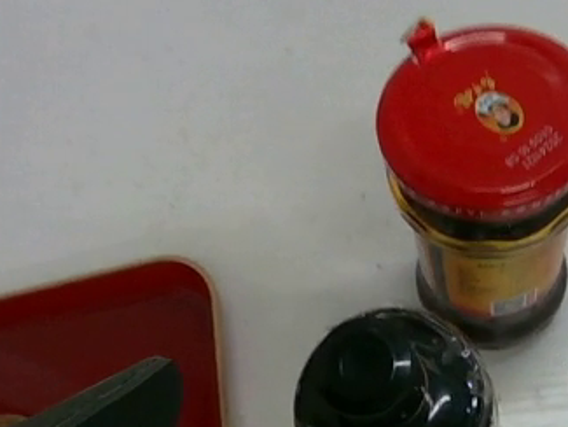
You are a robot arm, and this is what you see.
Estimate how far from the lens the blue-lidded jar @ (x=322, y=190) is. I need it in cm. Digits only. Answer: no blue-lidded jar in this image
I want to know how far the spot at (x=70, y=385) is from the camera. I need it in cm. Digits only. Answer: 34.0
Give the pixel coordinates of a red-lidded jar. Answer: (x=493, y=170)
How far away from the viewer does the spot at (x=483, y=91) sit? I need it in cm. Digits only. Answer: 19.9
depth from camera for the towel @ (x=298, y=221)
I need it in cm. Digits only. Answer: no towel in view
